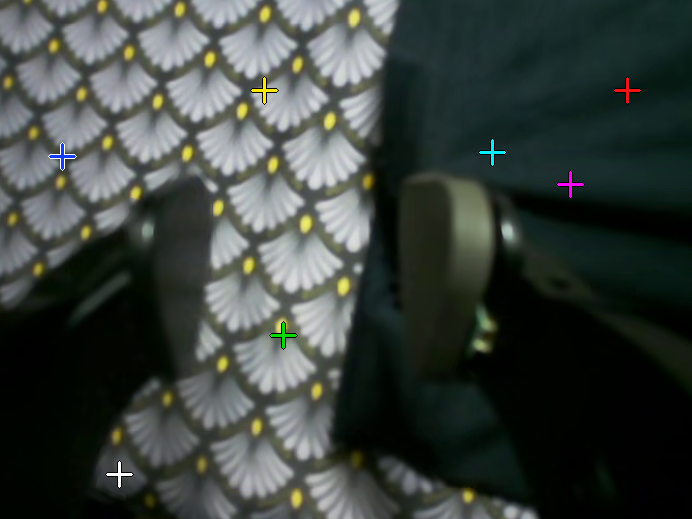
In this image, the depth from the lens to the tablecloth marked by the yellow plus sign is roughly 19.3 cm.
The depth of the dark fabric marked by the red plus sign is 16.8 cm.
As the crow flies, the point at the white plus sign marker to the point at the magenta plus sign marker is 20.4 cm.
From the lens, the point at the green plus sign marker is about 18.9 cm away.
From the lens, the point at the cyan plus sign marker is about 17.6 cm away.
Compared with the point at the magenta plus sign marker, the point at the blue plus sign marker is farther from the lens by 3.8 cm.
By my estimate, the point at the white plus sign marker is 19.8 cm from the camera.
